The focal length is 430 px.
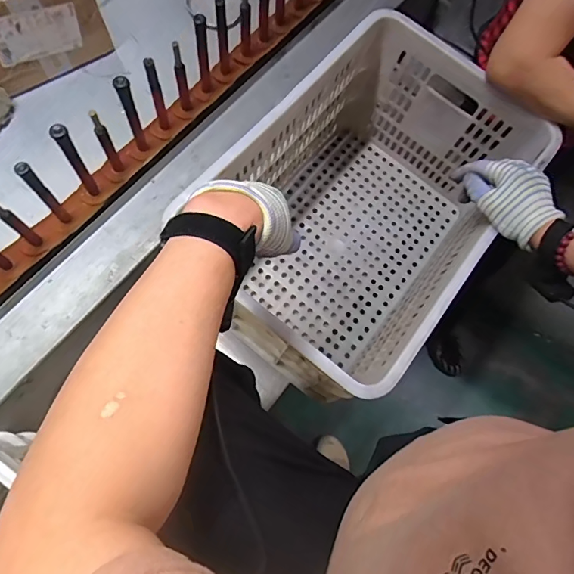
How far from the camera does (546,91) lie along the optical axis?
0.596 m

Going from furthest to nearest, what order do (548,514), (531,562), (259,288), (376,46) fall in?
(259,288) > (376,46) > (548,514) > (531,562)

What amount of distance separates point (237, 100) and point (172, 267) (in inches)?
21.71

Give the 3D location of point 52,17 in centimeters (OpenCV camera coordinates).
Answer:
(-35.5, -40.9, 64.5)

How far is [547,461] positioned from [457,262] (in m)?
0.366

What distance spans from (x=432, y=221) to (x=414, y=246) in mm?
63

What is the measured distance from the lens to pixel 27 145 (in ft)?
2.273

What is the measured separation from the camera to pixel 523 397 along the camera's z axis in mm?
1368

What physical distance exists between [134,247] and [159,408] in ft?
1.469

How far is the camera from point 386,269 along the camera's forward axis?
0.832 metres

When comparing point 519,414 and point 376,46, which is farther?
point 519,414

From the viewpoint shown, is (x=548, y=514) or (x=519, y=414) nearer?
(x=548, y=514)

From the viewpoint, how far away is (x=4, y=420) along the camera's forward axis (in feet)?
1.903

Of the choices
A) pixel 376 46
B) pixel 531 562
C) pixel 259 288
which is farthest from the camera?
pixel 259 288

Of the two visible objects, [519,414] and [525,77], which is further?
[519,414]

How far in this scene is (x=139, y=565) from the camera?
7.52 inches

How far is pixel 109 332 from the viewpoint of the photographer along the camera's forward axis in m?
0.264

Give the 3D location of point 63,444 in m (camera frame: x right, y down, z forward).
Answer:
(-0.116, 0.081, 0.226)

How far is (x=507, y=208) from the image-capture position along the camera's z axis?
0.554 meters

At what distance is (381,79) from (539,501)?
27.88 inches

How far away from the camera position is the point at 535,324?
132.4 centimetres

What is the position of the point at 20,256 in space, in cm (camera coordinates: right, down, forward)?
(-37.4, -4.3, 60.7)

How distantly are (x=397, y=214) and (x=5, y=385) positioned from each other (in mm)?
710
